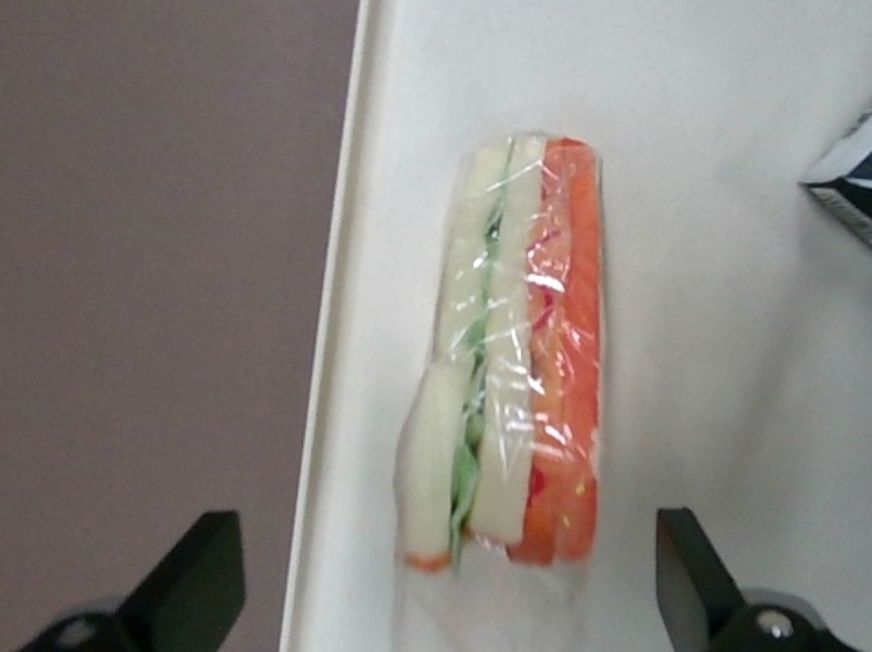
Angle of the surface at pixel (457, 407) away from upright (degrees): 64
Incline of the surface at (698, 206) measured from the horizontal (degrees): 1
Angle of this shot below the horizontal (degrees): 77
